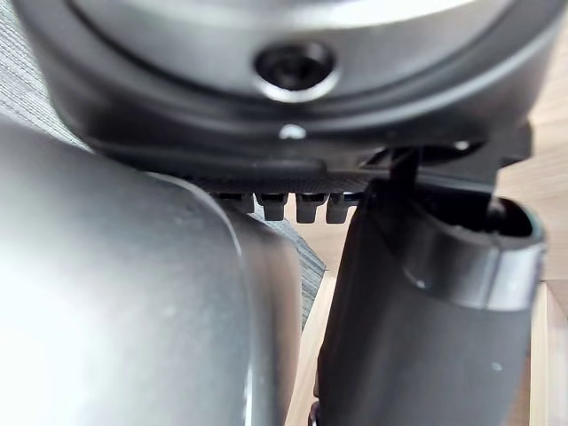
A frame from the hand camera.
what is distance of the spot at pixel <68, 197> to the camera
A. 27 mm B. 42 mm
B
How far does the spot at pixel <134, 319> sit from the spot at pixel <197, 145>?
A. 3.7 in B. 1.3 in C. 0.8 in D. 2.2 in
B
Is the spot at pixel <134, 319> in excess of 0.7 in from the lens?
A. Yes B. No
A
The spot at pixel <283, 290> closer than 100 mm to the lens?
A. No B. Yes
B
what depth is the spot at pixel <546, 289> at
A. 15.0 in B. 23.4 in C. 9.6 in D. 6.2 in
A
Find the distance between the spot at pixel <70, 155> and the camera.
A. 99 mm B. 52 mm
B
